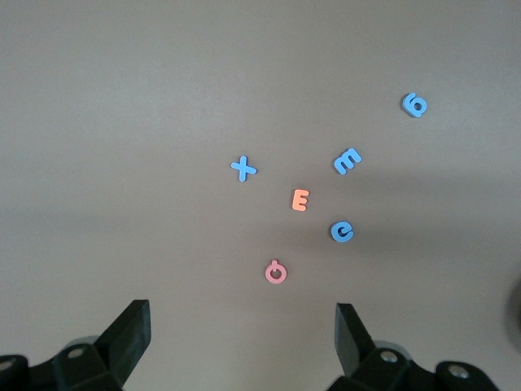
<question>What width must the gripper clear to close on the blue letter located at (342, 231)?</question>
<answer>The blue letter located at (342, 231) is roughly 3cm across.</answer>
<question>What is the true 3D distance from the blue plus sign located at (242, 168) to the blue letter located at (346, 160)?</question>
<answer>The distance from the blue plus sign located at (242, 168) to the blue letter located at (346, 160) is 15cm.</answer>
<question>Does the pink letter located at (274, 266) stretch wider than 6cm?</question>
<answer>no</answer>
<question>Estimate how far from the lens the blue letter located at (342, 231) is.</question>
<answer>The range from the camera to the blue letter located at (342, 231) is 48cm.</answer>
